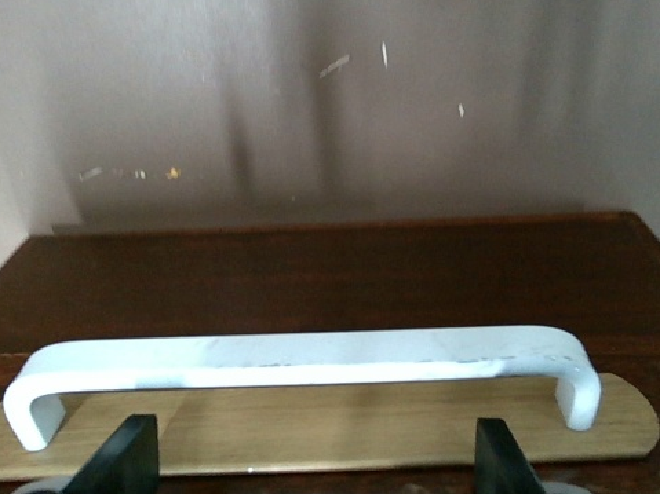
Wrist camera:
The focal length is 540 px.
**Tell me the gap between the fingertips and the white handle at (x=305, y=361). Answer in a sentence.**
The gap from the gripper tips to the white handle at (x=305, y=361) is around 1.2 in.

